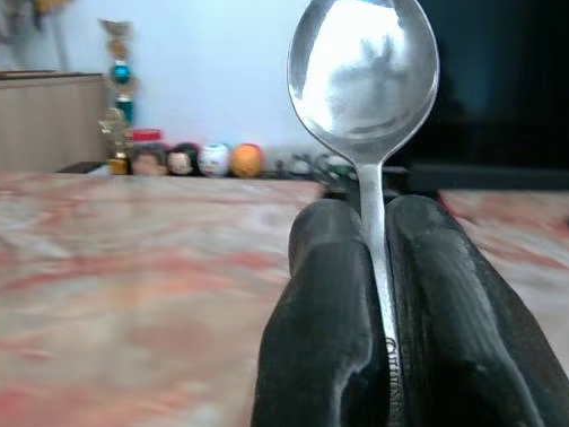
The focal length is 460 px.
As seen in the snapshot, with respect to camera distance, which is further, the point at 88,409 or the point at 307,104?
the point at 88,409

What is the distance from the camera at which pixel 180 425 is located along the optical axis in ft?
0.927

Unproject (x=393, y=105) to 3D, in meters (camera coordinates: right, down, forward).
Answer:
(0.028, -0.027, 0.116)

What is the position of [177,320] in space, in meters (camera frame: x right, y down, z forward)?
(-0.091, 0.092, 0.398)

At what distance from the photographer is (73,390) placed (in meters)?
0.314

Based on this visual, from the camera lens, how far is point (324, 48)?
12.1 centimetres

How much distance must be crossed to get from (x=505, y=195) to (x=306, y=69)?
0.804 metres

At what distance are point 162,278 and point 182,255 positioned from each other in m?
0.058

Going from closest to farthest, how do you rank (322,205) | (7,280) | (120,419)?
1. (322,205)
2. (120,419)
3. (7,280)

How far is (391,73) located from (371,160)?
2.3 cm

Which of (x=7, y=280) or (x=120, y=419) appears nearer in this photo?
(x=120, y=419)

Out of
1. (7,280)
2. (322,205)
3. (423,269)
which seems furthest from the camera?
(7,280)

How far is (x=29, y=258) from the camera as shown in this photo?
1.719ft

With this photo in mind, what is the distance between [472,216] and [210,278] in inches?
16.84

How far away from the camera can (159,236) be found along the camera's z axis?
1.935ft

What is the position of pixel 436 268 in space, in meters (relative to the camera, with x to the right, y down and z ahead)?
(0.022, 0.008, 0.066)

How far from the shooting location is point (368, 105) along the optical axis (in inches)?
4.63

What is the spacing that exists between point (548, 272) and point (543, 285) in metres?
0.039

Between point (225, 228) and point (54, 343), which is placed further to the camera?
point (225, 228)

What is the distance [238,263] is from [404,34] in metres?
0.414

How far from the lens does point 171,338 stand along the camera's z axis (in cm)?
37.4

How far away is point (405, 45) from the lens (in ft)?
0.387

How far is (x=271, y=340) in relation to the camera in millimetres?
65
